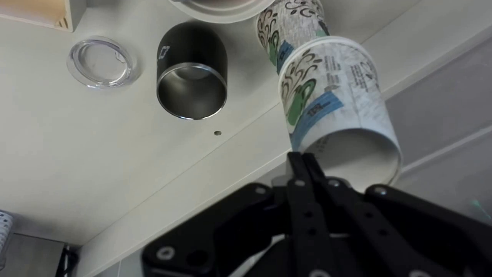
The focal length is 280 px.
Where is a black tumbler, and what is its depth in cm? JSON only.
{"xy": [192, 45], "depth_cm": 32.0}
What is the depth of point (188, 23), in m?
0.360
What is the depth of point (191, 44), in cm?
32.2
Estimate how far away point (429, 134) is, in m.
0.358
